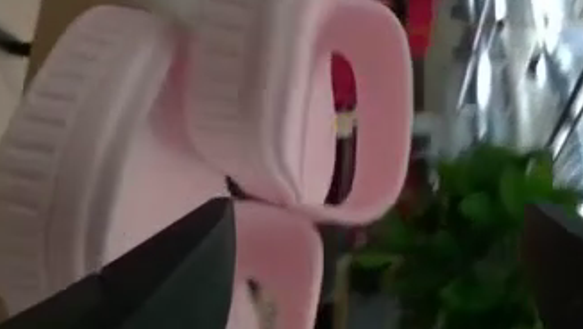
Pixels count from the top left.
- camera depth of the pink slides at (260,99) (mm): 141
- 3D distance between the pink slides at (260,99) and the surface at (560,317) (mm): 81
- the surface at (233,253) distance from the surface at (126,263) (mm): 30
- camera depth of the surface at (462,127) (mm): 5243
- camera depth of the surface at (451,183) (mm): 471
